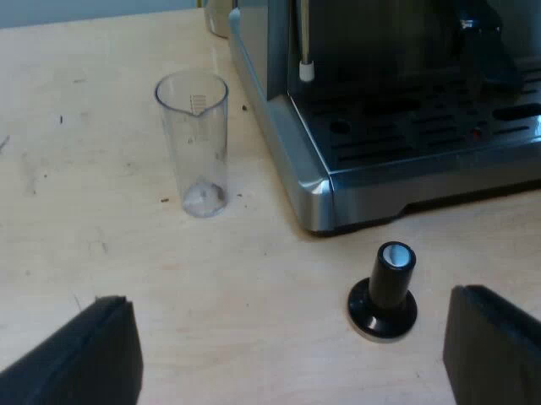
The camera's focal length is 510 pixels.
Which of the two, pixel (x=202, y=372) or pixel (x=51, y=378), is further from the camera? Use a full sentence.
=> Between pixel (x=51, y=378) and pixel (x=202, y=372), the one that lies farther from the camera is pixel (x=202, y=372).
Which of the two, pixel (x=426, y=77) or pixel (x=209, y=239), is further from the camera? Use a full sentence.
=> Between pixel (x=209, y=239) and pixel (x=426, y=77), the one that lies farther from the camera is pixel (x=426, y=77).
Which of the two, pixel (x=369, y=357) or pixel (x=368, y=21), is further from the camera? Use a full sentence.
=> Between pixel (x=368, y=21) and pixel (x=369, y=357), the one that lies farther from the camera is pixel (x=368, y=21).
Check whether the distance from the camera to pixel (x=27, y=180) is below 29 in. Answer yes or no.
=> Yes.
